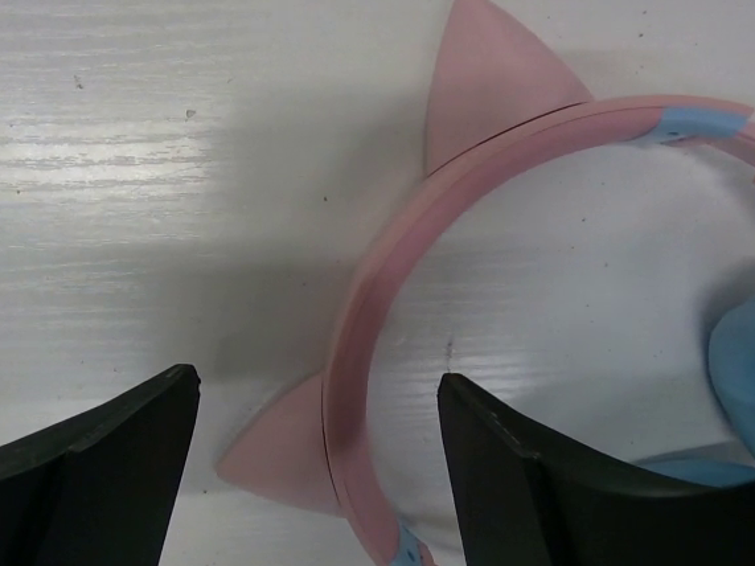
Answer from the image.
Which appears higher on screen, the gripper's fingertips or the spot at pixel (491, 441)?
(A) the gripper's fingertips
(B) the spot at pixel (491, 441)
(A) the gripper's fingertips
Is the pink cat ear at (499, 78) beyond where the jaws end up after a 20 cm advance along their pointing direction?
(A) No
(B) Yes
(A) No
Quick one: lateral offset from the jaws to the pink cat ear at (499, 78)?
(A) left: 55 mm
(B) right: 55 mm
(B) right: 55 mm
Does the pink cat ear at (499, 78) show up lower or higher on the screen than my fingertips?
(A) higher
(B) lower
(A) higher
